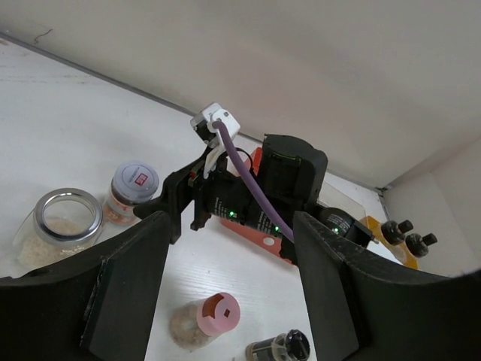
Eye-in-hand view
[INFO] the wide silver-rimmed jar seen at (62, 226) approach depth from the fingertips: 13 centimeters
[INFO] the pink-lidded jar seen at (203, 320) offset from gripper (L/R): left by 4 centimeters
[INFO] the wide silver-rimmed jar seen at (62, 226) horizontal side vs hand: left
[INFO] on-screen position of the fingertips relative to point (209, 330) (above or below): above
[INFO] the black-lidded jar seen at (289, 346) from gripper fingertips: 32 centimeters
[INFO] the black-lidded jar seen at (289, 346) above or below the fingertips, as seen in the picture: below
